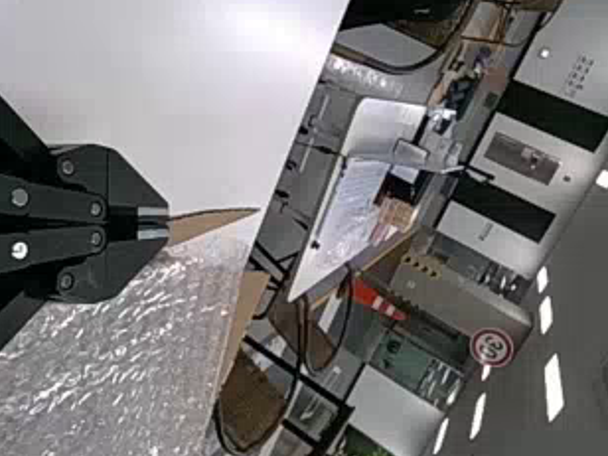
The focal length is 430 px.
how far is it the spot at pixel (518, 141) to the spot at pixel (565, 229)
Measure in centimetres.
216.8 cm

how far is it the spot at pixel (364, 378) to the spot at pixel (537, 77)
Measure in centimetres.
704.7 cm

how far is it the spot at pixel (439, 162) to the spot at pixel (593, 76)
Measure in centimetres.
891.7 cm

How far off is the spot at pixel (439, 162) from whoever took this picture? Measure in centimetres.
134.0 cm

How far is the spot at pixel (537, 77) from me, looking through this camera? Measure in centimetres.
838.0 cm

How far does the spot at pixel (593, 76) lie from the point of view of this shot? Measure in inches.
312.3 in

